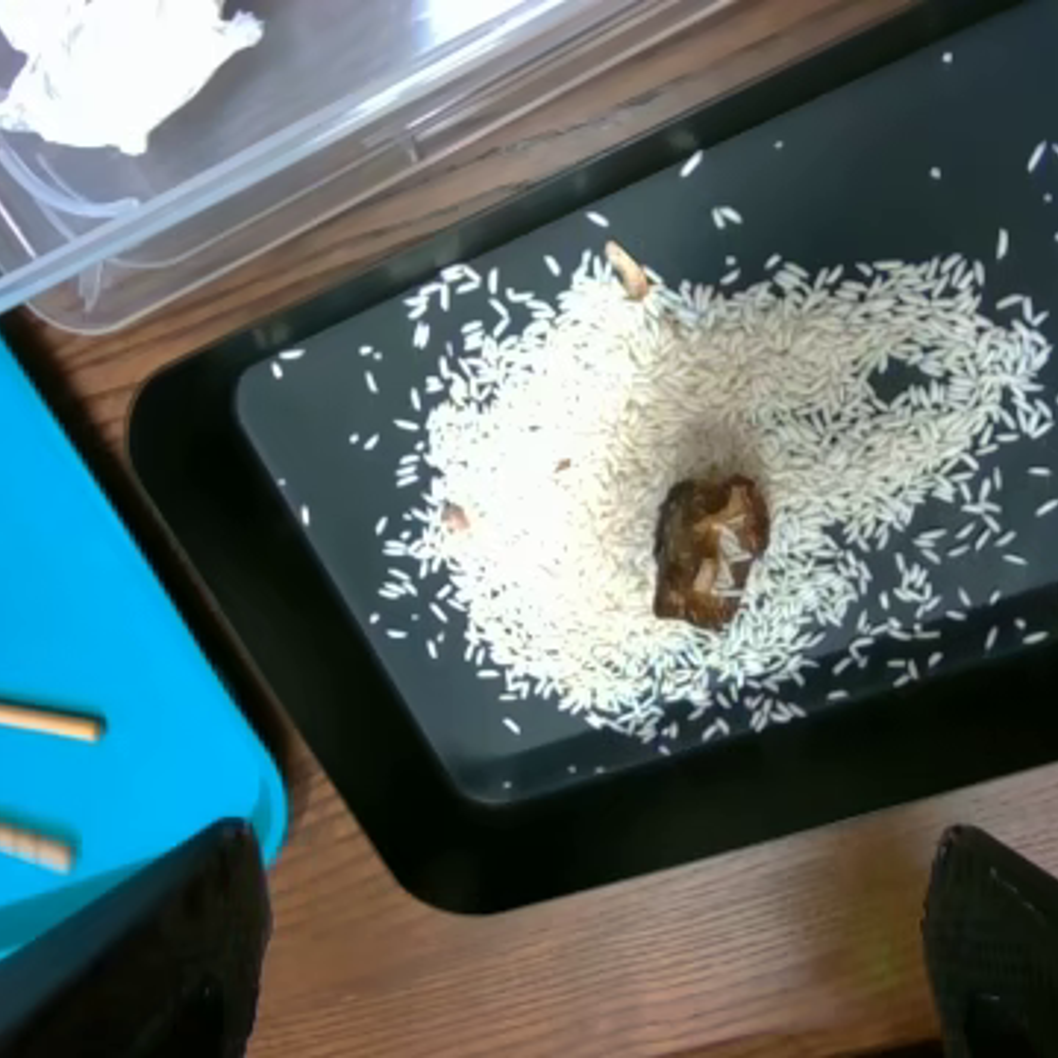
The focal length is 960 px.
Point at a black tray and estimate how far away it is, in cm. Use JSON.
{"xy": [512, 821], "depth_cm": 32.3}
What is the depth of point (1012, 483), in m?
0.262
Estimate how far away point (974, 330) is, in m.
0.247
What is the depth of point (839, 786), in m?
0.281
